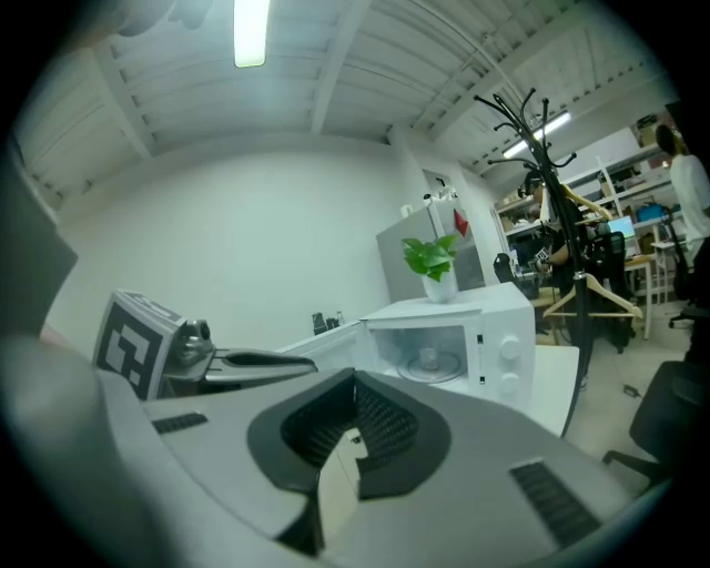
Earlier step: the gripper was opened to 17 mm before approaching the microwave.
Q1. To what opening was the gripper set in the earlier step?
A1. The gripper was opened to 17 mm.

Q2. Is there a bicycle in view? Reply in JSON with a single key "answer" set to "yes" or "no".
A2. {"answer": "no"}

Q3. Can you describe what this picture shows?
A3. A fisheye view over a grey gripper shows a white microwave with a potted plant on top, a dark coat stand with hangers, and a cluttered work area with shelves behind.

Q4. If I'm looking through this camera, how far away is the surface at (336,321) in cm? No need to be exact.
A4. 108cm from the camera.

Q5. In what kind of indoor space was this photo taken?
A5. It was taken in a workshop or lab-like room with white walls and a beamed ceiling.

